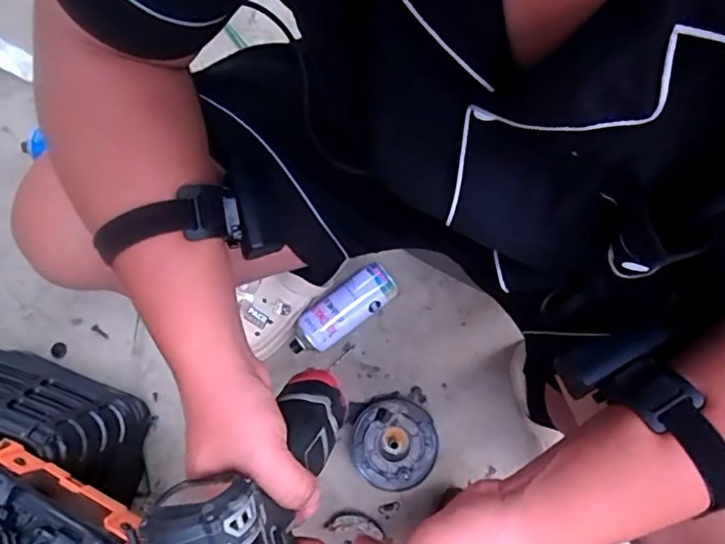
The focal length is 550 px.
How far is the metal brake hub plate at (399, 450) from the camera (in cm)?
81.4
